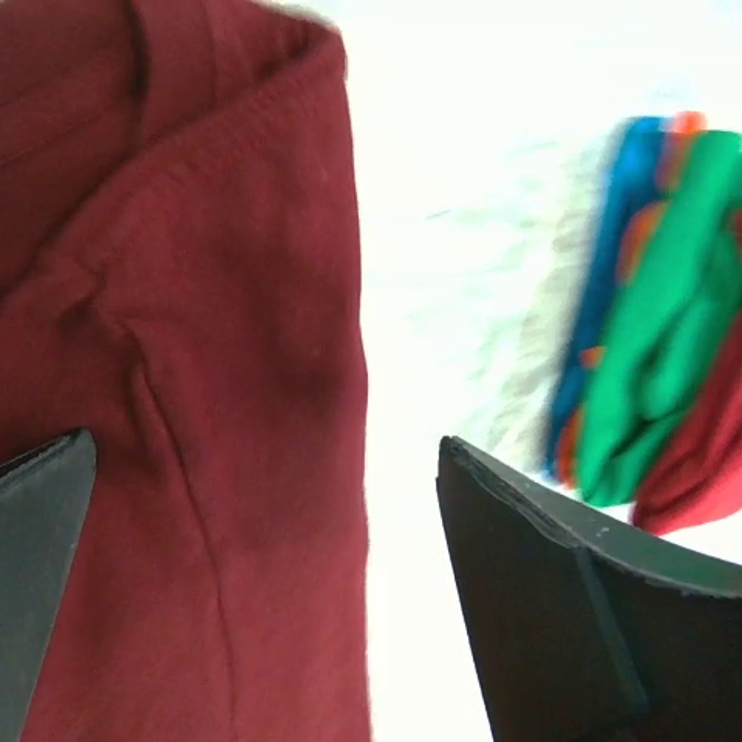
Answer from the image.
Which way should the wrist camera pan, right or left, to bring the cloth @ (670,317) to the middle of the image? right
If the cloth @ (670,317) swapped spots with whatever lies at the centre of the frame, would the centre item head right or left? right
